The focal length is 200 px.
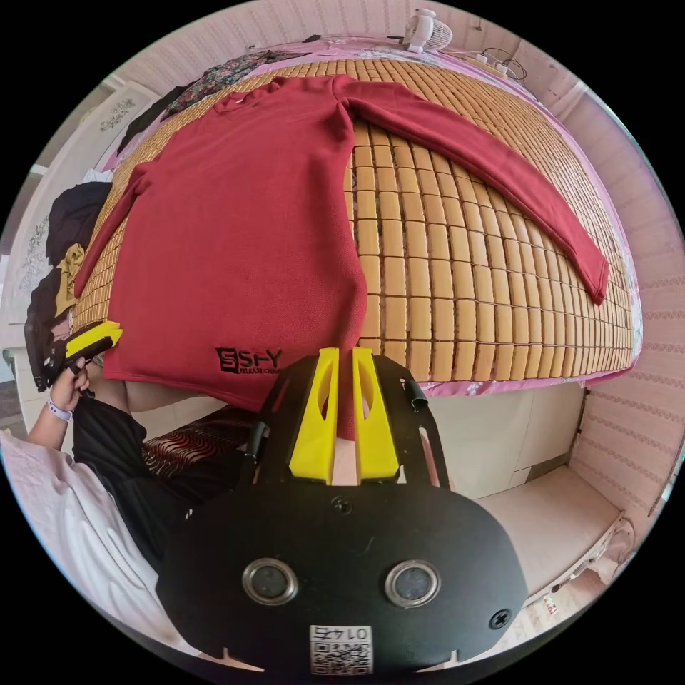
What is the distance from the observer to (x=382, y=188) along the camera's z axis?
164 mm

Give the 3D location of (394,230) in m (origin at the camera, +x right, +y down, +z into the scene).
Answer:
(0.049, -0.111, 0.165)

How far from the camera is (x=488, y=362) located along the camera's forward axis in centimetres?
16.3

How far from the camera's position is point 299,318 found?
17.2 centimetres

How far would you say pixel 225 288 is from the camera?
17.8 centimetres

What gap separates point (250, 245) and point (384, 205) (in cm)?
14.0

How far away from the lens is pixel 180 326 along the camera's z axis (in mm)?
185

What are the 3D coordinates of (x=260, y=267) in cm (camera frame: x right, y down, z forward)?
(-8.0, -7.9, 17.3)

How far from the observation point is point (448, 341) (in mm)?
166

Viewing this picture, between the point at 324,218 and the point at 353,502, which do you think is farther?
the point at 324,218

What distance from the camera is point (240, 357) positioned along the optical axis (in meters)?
0.18

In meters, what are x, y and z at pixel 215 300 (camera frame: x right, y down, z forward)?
(-0.133, -0.051, 0.179)

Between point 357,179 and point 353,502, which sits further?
point 357,179

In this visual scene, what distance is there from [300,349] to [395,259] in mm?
118

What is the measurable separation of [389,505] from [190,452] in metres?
0.43

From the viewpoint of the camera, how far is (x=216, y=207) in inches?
6.79

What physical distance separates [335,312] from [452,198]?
0.592ft

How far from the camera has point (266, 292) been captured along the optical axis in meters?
0.17

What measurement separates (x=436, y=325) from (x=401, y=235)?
90 mm

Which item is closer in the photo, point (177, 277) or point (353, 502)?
point (353, 502)

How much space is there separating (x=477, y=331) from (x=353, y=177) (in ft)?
0.67
